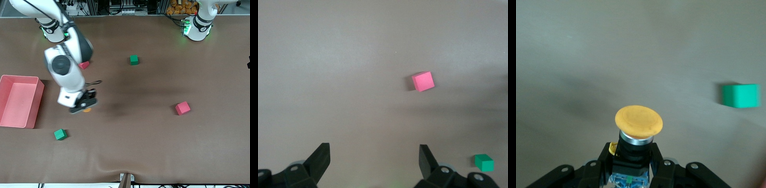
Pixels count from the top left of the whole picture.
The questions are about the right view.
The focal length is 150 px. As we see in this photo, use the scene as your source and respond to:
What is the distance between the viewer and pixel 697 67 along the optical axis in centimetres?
35.9

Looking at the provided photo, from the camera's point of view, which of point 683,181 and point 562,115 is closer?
point 683,181

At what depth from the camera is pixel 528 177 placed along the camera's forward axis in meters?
0.37

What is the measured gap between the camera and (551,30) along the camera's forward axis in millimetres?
339

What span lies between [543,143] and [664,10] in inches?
16.74

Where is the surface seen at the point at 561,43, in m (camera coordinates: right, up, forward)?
(-0.183, 0.116, 0.342)

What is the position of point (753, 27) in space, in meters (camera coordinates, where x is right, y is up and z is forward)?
(0.265, 0.159, 0.357)

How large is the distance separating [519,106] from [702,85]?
435 mm

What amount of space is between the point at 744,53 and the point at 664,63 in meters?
0.20

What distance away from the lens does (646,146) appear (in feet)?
0.40

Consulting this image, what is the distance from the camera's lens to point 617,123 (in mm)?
124

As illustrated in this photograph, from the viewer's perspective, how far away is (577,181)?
4.10 inches

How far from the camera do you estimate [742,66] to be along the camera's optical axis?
362mm

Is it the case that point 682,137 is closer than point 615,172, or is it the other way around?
point 615,172

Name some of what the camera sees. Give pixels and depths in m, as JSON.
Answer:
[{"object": "button", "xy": [638, 122], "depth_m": 0.122}]

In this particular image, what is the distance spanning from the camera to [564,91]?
1.154 feet

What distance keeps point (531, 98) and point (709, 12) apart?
460 millimetres

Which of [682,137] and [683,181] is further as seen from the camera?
[682,137]
